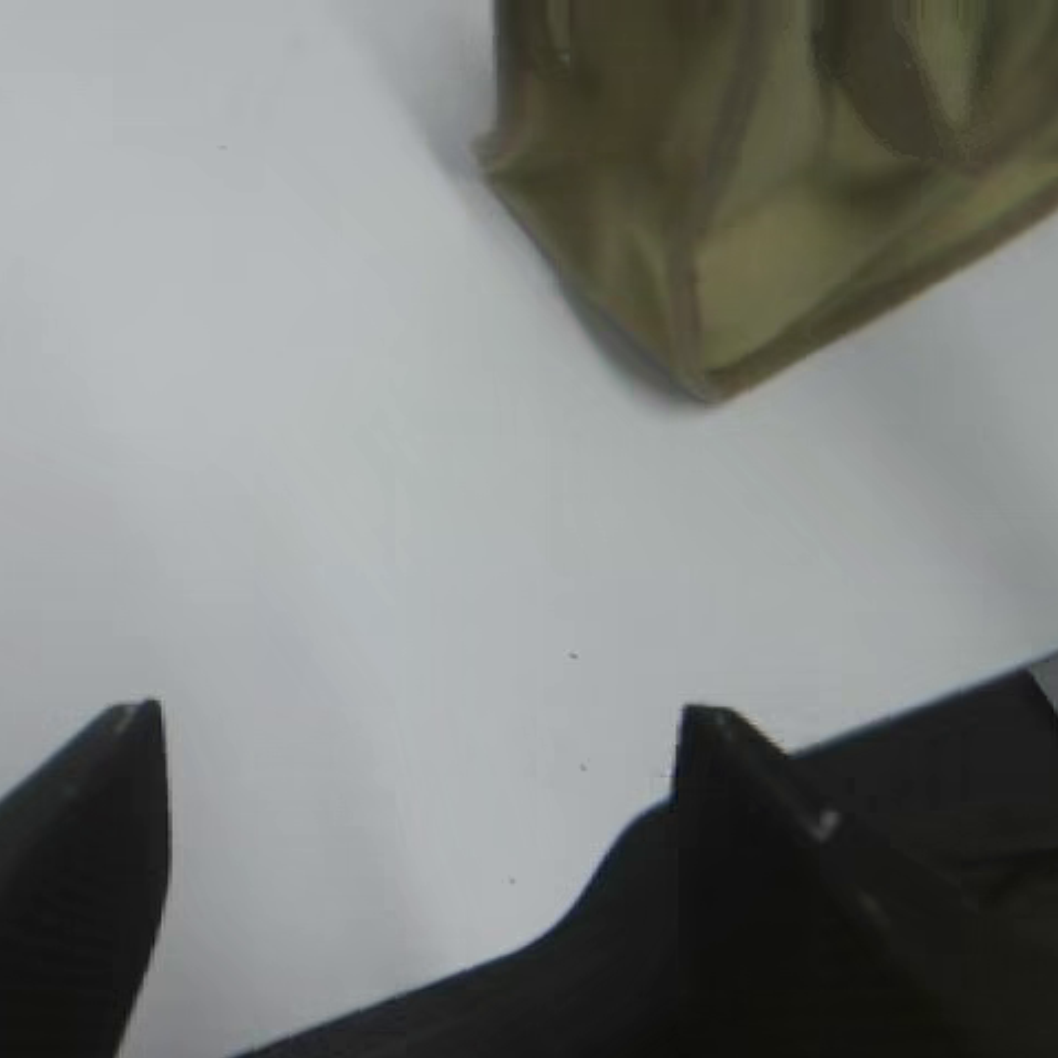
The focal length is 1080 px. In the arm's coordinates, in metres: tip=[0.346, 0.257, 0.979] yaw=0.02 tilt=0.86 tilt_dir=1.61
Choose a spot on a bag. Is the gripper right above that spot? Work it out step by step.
Bag: pixel (745, 175)
Spot straight below the gripper: (421, 973)
Error right in the image ≈ 0.097 m
Error up in the image ≈ 0.213 m
Image right, in the arm's axes = (cos(yaw), sin(yaw)) = (cos(0.02), sin(0.02)) = (1.000, 0.020)
Image up, in the arm's axes = (-sin(yaw), cos(yaw)) = (-0.020, 1.000)
Move = error right × image right + error up × image up = 0.097 × (1.000, 0.020) + 0.213 × (-0.020, 1.000) = (0.093, 0.215) m
Goal = tip + move = (0.346, 0.257) + (0.093, 0.215) = (0.439, 0.472) m
Distance to move = √(0.093² + 0.215²) = 0.234 m
Lined up (within 0.02 m)? 0.234 ≥ 0.02, so no
